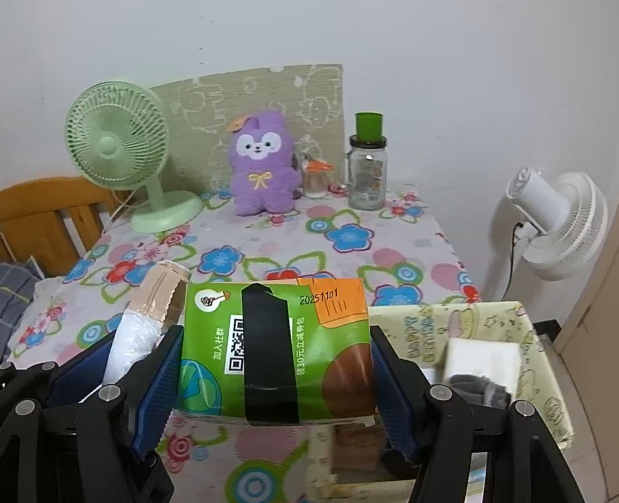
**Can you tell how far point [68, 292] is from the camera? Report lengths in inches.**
16.9 inches, roughly.

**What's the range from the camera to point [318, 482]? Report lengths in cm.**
It's roughly 14.2 centimeters from the lens.

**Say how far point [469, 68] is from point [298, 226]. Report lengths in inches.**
21.9 inches

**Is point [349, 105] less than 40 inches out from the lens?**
yep

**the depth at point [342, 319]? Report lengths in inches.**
Estimated at 4.4 inches.

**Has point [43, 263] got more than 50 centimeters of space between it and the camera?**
yep

